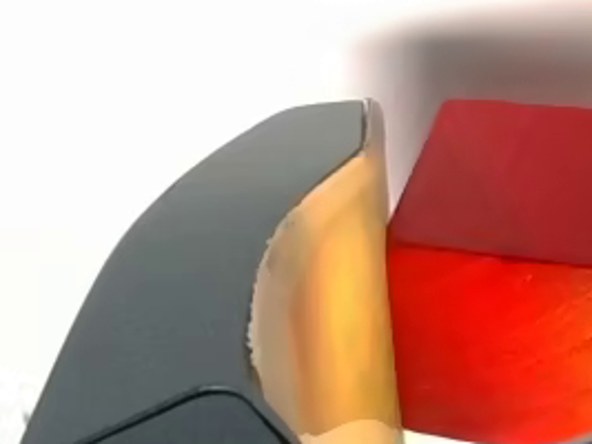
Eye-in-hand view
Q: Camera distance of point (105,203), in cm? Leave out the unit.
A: 21.3
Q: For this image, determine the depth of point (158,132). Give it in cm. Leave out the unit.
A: 19.3
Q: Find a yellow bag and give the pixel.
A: not in frame
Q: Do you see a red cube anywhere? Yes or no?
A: yes
